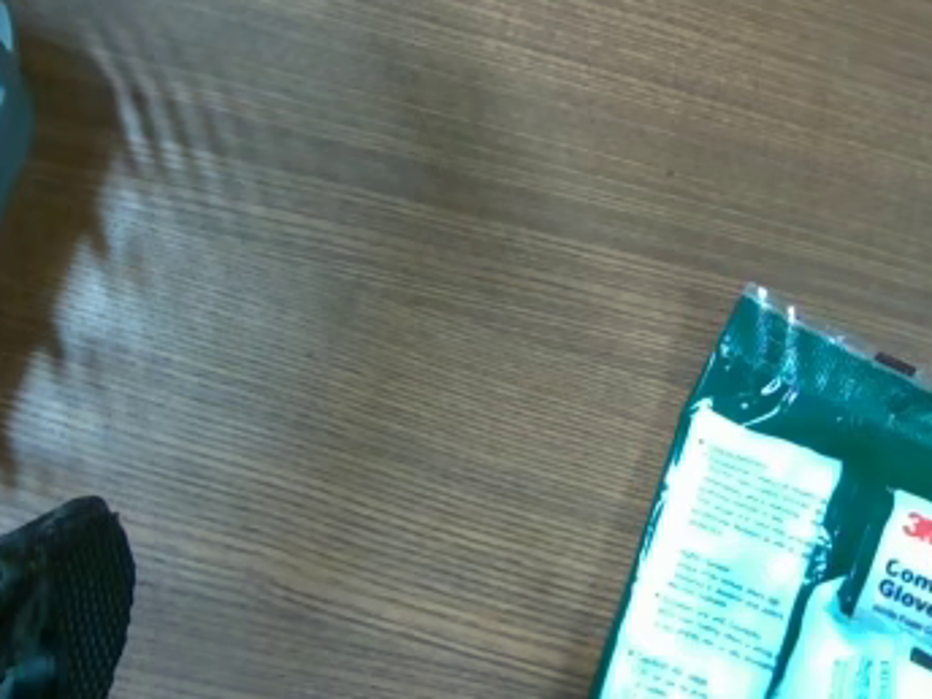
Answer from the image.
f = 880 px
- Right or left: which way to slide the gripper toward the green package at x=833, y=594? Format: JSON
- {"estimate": "right"}
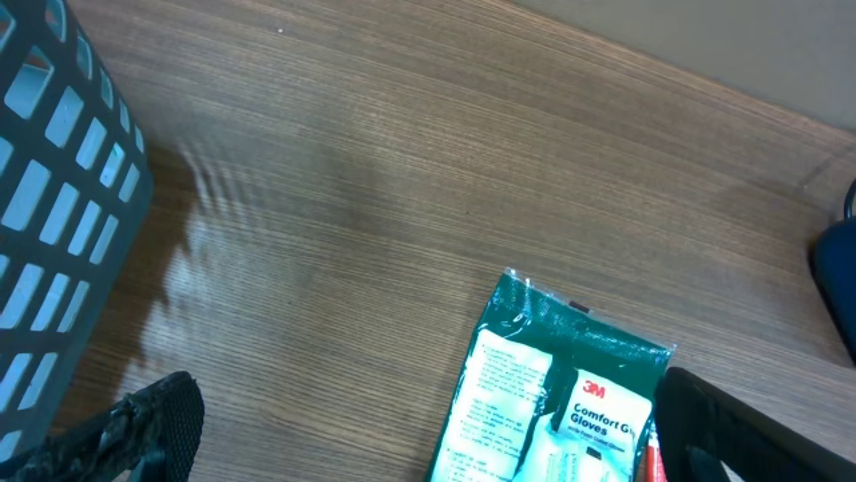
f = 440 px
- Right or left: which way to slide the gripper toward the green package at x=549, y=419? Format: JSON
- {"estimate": "right"}
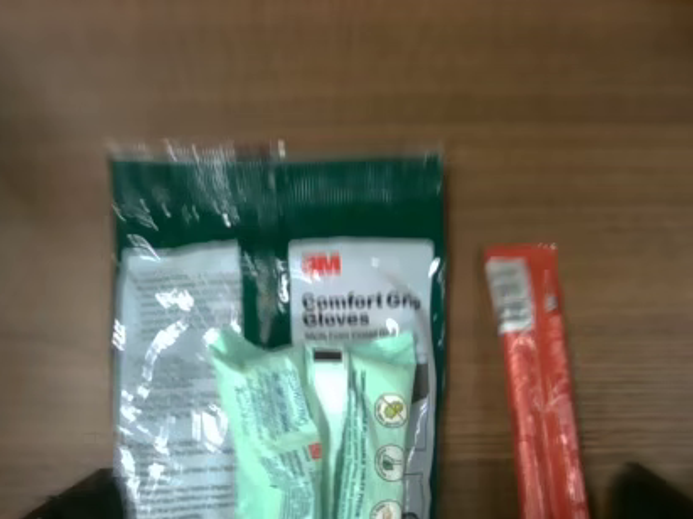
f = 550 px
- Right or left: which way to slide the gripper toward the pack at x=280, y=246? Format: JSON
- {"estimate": "left"}
